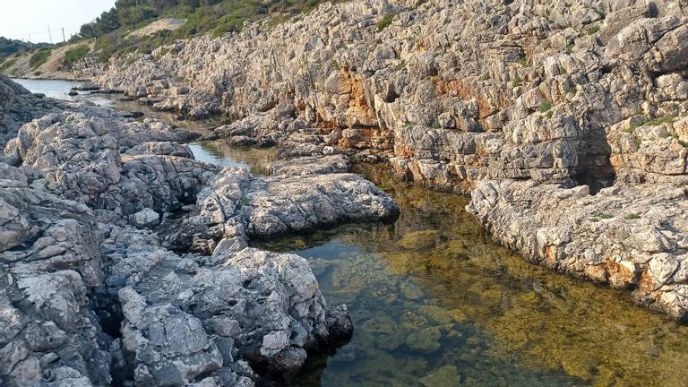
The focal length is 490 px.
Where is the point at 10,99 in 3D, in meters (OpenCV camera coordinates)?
(-38.46, -10.79, 56.34)

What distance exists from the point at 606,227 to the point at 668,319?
16.2 feet

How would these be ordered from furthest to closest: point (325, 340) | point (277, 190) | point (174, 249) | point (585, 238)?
point (277, 190)
point (174, 249)
point (585, 238)
point (325, 340)

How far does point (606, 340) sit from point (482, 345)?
4.91 meters

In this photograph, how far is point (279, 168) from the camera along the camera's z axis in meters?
43.9

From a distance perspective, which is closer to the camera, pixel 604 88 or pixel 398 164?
pixel 604 88

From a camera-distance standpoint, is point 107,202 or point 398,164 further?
point 398,164

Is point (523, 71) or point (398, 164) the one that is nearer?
point (523, 71)

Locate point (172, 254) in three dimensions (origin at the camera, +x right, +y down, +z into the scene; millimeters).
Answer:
(-8060, 2883, 22969)

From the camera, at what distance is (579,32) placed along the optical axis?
3378cm

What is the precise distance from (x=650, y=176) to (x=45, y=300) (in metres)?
28.6

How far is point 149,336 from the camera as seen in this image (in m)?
16.5

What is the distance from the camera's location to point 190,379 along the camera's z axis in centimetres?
1570

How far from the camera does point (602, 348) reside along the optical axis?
62.7ft

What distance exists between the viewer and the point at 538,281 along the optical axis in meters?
24.3

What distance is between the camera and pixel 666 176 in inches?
1021

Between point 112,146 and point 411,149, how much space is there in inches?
905

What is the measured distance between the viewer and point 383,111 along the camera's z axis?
46594mm

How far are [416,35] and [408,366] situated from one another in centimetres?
3735

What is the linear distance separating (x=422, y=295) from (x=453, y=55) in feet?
81.2

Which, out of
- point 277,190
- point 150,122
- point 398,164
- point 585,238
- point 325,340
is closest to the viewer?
point 325,340

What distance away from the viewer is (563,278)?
79.9 feet

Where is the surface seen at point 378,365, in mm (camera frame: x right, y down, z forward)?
(1334, 6634, 18906)
